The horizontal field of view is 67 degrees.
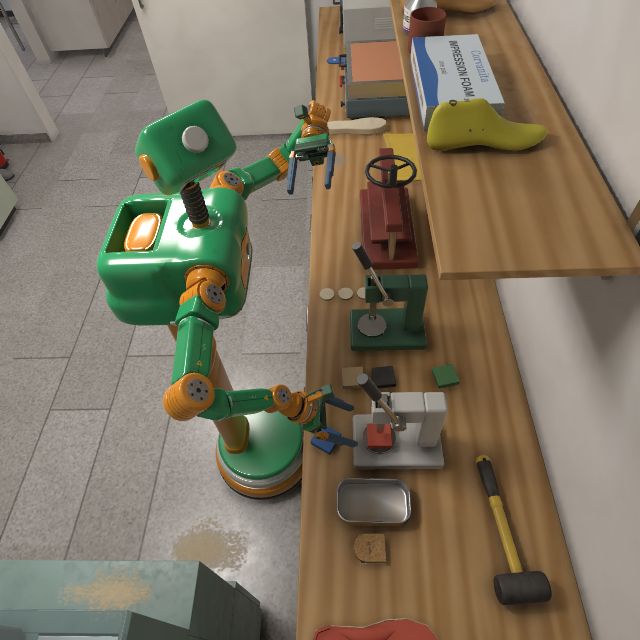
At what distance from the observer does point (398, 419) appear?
40.72 inches

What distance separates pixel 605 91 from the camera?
0.875m

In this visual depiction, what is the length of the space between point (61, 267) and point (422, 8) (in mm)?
2594

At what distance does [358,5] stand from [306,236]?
4.049ft

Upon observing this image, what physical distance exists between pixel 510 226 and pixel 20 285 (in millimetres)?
2955

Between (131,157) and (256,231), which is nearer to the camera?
(256,231)

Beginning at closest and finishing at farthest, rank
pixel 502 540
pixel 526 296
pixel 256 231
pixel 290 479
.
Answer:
pixel 502 540 → pixel 526 296 → pixel 290 479 → pixel 256 231

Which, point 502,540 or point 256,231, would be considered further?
point 256,231

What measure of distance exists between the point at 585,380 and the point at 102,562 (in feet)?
3.669

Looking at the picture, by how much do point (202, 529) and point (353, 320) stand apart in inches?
46.03

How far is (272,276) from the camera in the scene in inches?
110.27

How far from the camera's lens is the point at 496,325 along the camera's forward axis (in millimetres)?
1437

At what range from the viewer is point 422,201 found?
1.791m

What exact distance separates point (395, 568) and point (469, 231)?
29.44 inches

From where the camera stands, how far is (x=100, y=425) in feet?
7.510

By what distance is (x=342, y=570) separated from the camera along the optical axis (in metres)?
1.067

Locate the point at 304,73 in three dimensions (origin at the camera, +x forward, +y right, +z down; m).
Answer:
(3.296, -0.106, -1.688)

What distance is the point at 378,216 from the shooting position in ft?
5.266

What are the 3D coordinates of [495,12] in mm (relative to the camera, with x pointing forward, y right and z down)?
(1301, 474, -831)

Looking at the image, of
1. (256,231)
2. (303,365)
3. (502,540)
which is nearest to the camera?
(502,540)

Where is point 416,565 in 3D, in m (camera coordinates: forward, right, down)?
(1.064, 0.213, 0.543)

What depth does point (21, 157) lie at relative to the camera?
3.695m

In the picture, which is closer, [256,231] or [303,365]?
[303,365]
